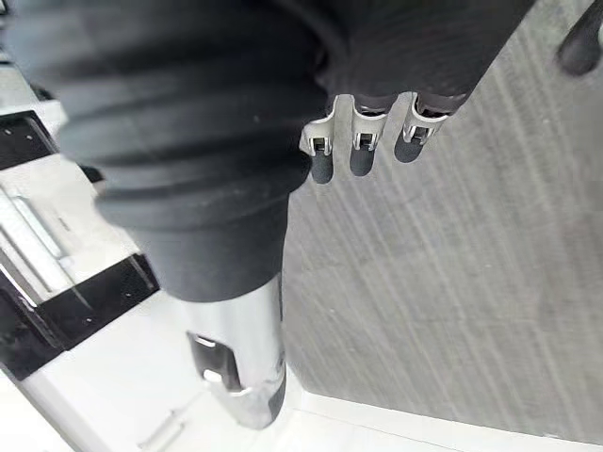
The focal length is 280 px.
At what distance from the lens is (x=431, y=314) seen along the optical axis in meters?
0.841

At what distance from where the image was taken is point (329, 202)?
847 millimetres

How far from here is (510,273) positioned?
25.84 inches

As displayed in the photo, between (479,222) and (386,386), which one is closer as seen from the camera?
(479,222)

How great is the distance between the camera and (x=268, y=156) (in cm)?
6.0

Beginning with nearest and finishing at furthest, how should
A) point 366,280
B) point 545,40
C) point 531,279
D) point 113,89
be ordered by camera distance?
point 113,89, point 545,40, point 531,279, point 366,280

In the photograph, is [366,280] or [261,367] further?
[366,280]

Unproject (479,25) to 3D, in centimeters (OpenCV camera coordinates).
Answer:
(4.5, -5.2, 6.9)

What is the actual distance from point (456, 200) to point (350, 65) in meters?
0.674

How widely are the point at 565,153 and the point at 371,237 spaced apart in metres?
0.441

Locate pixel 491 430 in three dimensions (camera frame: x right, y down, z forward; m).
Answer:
(0.655, 0.644, 0.945)

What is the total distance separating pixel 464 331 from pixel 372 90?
0.905 meters

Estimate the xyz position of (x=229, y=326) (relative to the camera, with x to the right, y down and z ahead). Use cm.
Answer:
(-1.6, 2.2, 7.0)

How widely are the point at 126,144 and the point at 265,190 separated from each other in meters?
0.026

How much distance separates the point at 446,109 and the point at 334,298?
3.116ft

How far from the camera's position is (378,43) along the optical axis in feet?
0.233

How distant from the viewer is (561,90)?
0.467 m

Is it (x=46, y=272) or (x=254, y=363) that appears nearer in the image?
(x=254, y=363)

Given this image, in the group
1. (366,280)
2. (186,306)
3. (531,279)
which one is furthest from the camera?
(366,280)

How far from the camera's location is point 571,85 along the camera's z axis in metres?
0.456

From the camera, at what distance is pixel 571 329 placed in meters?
0.631

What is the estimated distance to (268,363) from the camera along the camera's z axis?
0.079 meters

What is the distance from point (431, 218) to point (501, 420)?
0.719m
